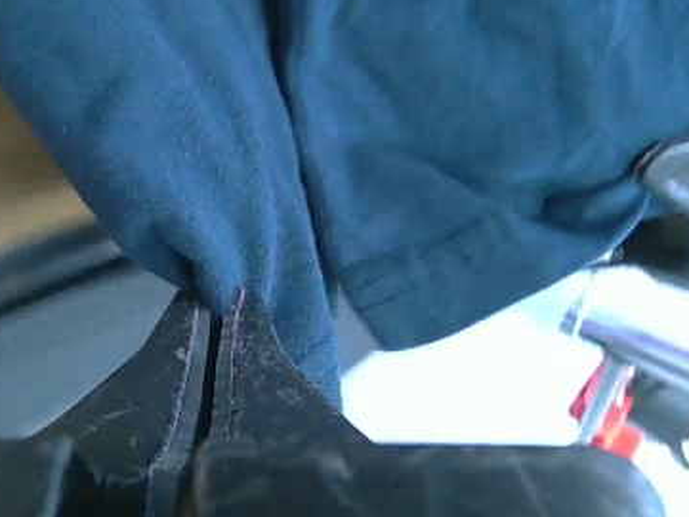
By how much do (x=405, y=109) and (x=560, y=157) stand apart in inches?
1.86

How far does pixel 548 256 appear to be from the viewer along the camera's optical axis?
23.1 cm

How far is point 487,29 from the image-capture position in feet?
0.675

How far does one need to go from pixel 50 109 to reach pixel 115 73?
0.046 ft

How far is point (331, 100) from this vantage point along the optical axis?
200 mm

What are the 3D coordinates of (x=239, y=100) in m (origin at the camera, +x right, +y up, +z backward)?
(-0.023, 0.034, -0.158)

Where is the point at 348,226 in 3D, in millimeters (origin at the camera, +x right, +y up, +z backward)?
(1, 9, -206)

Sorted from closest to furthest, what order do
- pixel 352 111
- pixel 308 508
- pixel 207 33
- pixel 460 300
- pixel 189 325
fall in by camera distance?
1. pixel 308 508
2. pixel 189 325
3. pixel 207 33
4. pixel 352 111
5. pixel 460 300

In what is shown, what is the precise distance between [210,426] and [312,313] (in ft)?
0.307

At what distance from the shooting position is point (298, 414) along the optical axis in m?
0.085

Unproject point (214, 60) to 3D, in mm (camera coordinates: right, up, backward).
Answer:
(-28, 43, -159)

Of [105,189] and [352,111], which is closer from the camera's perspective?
[105,189]

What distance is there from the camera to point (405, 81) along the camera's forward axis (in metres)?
0.206

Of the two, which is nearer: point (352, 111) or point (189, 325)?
point (189, 325)

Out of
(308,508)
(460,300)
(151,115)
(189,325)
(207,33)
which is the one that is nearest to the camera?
(308,508)

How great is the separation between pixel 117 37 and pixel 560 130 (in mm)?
131

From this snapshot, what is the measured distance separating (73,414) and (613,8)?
182mm

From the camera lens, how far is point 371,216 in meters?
0.211

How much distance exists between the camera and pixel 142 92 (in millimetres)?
139

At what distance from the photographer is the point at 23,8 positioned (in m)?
0.129

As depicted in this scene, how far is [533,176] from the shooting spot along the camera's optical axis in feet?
0.728

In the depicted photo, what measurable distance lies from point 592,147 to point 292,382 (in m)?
0.152

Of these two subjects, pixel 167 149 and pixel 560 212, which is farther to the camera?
pixel 560 212
